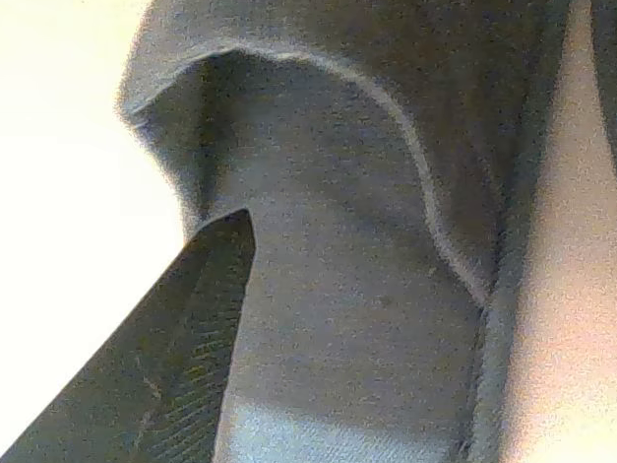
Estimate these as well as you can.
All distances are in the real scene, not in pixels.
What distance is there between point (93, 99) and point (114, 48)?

roughly 16 millimeters

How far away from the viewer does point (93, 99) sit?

roughly 203 millimeters

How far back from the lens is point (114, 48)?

roughly 200 millimeters

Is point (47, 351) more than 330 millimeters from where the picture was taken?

no

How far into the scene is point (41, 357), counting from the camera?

roughly 209 millimeters

